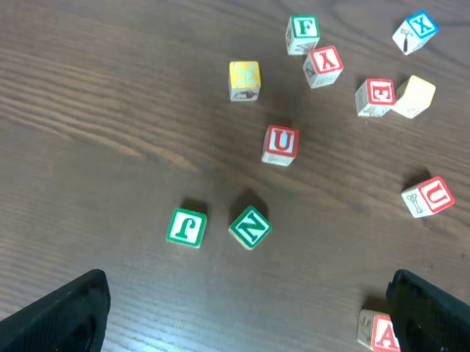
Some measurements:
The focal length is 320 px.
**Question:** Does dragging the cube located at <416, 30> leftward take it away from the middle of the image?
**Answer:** no

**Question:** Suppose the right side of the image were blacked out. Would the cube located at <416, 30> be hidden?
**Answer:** yes

